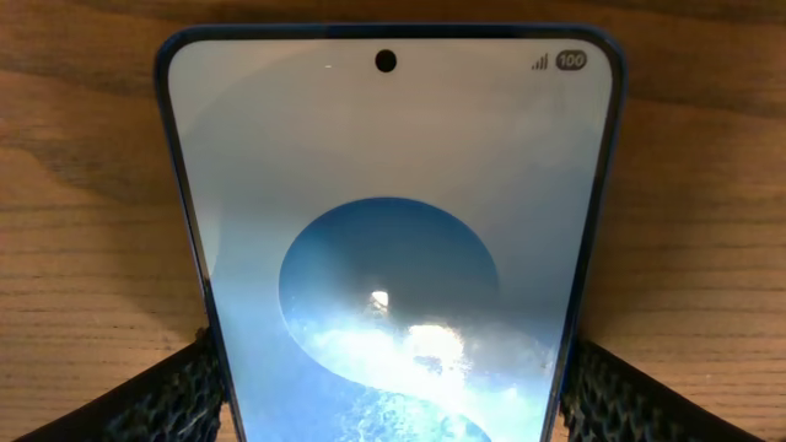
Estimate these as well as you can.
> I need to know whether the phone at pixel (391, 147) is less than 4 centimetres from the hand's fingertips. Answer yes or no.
no
